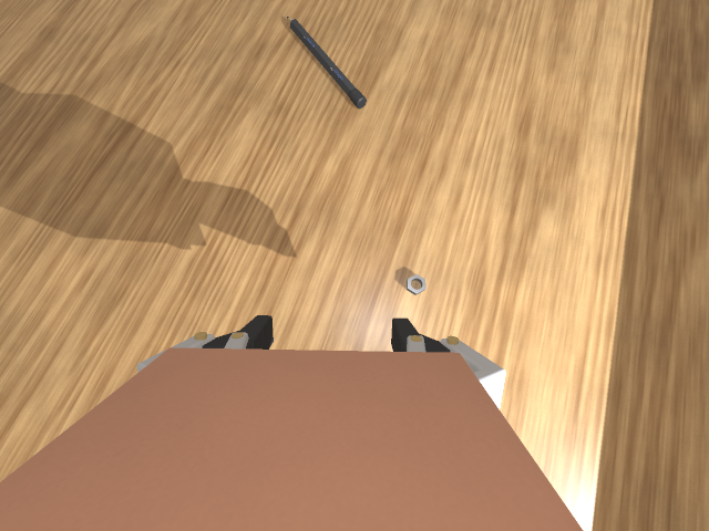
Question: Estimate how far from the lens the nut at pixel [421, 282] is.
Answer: roughly 20cm

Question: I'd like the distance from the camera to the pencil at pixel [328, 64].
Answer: roughly 25cm

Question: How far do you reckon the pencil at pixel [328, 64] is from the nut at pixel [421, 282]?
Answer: roughly 22cm

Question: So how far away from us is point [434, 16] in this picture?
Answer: roughly 27cm

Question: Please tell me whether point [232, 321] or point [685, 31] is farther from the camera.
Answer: point [685, 31]

